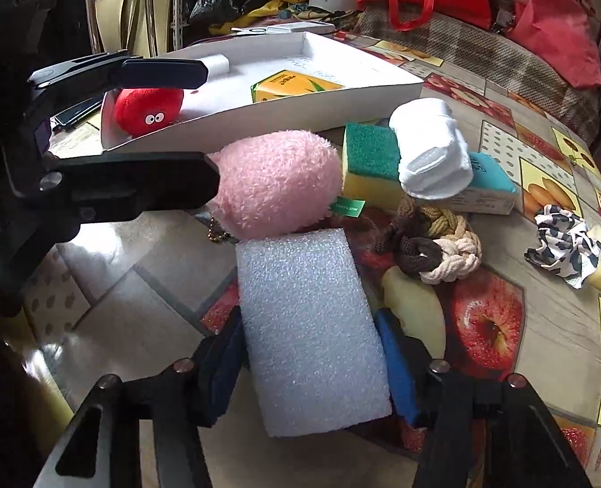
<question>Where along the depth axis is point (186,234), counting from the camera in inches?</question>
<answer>6.1</answer>
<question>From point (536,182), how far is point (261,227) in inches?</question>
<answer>11.6</answer>
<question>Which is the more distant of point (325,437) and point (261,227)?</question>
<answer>point (261,227)</answer>
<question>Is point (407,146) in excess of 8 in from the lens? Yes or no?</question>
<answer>No.</answer>
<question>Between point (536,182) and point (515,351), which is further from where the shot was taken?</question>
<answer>point (536,182)</answer>
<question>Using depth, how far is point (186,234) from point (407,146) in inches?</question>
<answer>5.4</answer>
